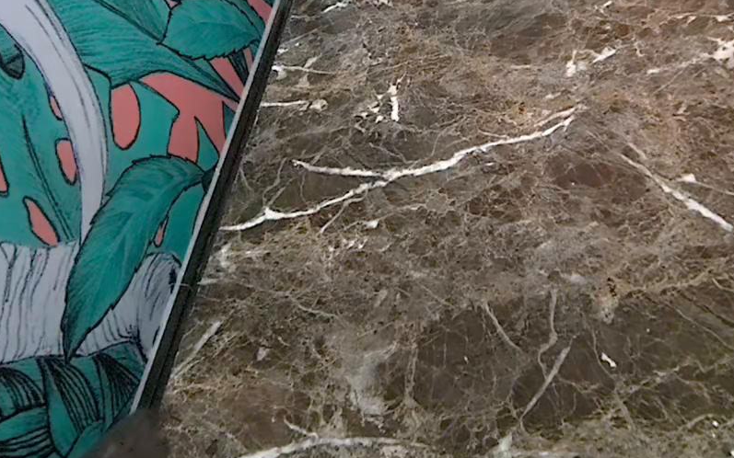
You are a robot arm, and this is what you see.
Measured in 3D, the distance from the spot at <321, 396> to the spot at <646, 376> is 7.6 inches.
Of the spot at <321, 396> and the spot at <144, 365>, the camera is farther from the spot at <144, 365>.
The real-world distance between the spot at <585, 427> and the spot at <1, 10> is approximately 16.5 inches.
In camera coordinates, the spot at <612, 343> has a depth of 14.2 inches.
The spot at <1, 10> sits 16.3 inches from the camera.
Of the spot at <471, 237> and the spot at <585, 427>, the lower depth value goes to the spot at <585, 427>.
